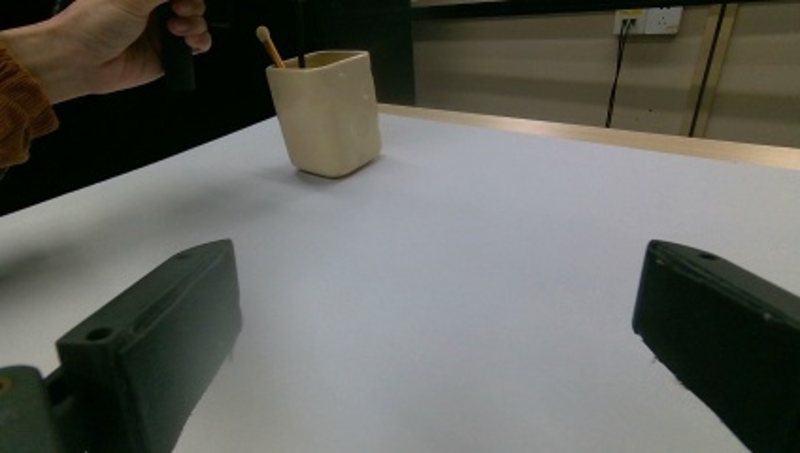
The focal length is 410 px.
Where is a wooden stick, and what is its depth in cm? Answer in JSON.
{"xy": [268, 42], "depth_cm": 39.9}
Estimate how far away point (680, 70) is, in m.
1.22
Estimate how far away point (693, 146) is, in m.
0.43
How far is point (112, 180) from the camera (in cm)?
51.5
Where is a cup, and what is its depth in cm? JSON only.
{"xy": [325, 114], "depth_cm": 38.1}
